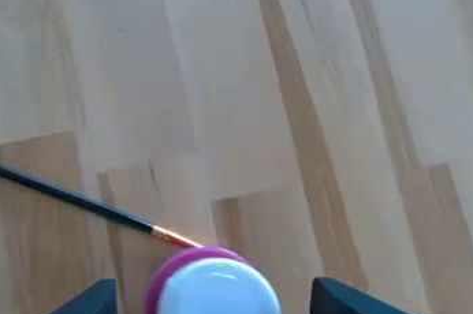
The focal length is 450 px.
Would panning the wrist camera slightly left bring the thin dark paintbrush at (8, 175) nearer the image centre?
yes
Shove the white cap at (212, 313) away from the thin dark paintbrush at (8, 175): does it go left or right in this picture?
right
